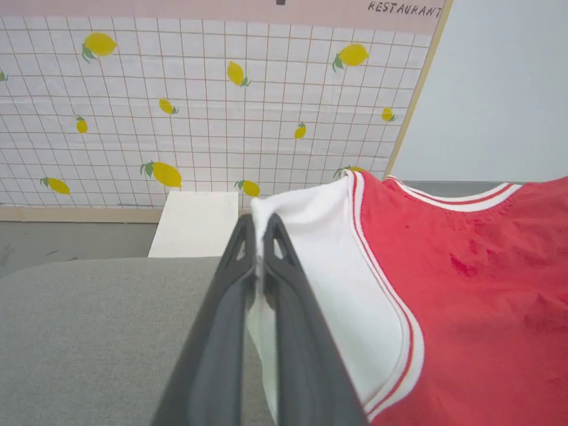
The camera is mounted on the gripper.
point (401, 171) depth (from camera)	117 centimeters
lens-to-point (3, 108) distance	63 centimeters
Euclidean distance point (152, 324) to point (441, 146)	116 centimeters
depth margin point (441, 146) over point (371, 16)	48 centimeters
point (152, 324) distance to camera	32 centimeters
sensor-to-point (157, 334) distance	32 centimeters
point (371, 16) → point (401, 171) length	64 centimeters
